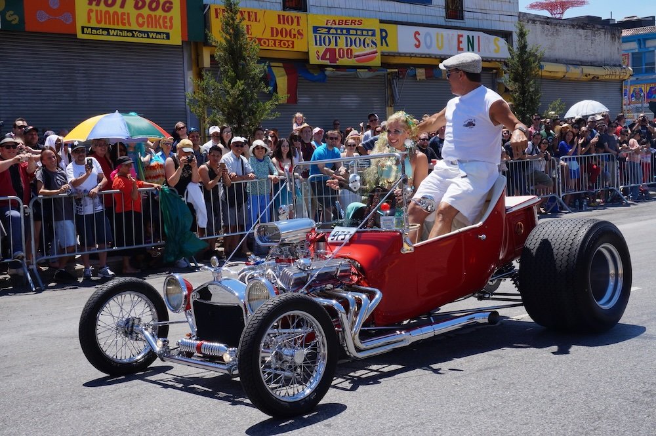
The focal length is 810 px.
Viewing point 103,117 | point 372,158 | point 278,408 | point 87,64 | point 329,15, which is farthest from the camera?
point 329,15

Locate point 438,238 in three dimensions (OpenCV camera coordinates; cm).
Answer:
(80, 15, 585)

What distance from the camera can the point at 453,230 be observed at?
20.6ft

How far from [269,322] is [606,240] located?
304 centimetres

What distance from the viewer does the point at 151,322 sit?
563 centimetres

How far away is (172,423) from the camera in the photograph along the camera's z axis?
178 inches

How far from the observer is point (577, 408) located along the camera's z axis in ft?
14.7

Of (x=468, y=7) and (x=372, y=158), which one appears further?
(x=468, y=7)

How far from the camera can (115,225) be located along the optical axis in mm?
10805

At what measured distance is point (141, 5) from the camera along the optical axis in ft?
59.0

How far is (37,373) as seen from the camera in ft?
19.4

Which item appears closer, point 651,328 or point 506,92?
point 651,328

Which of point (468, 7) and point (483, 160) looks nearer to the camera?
point (483, 160)

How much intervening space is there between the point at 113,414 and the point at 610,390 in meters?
2.94

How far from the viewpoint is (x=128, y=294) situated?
18.5ft

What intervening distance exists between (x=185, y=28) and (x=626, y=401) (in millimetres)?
16309

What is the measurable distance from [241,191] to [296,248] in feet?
21.8

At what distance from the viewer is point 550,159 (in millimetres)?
16812

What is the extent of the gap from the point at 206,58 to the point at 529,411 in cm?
1657

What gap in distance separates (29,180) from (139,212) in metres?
1.45

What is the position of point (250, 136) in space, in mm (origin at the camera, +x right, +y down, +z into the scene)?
(-1525, -1609, 15953)

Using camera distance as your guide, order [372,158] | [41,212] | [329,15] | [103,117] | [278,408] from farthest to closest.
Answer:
1. [329,15]
2. [103,117]
3. [41,212]
4. [372,158]
5. [278,408]

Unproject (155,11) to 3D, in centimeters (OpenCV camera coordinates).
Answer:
(-393, -470, 1834)
